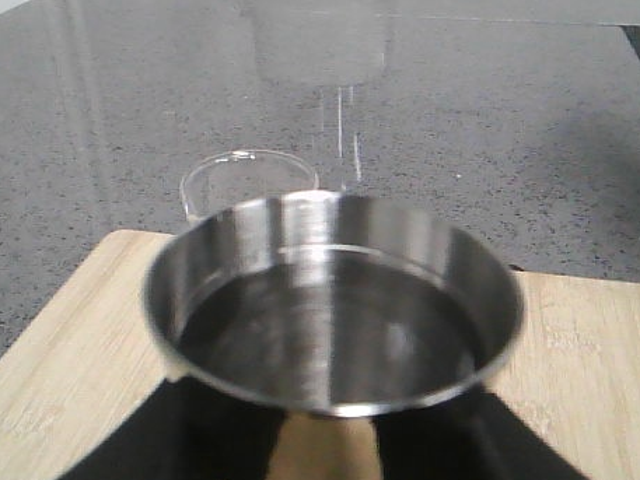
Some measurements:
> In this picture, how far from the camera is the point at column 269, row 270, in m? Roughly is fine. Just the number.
0.11
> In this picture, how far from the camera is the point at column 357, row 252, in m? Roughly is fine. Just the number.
0.11
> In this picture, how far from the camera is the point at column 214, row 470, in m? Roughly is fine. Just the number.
0.10
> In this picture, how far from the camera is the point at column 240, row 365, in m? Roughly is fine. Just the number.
0.11
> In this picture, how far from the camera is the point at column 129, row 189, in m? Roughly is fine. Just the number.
0.40
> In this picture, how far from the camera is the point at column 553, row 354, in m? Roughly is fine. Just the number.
0.26
